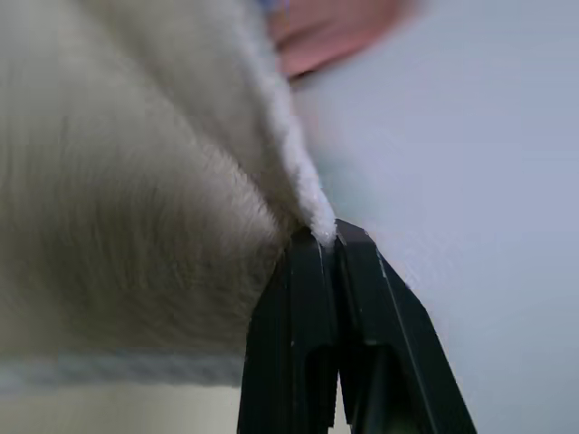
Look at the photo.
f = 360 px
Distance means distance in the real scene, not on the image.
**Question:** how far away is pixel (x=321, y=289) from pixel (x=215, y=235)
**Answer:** 34 millimeters

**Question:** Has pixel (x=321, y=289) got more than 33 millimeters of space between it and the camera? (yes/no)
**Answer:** Yes

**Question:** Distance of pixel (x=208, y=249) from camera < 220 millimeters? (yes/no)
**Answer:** Yes

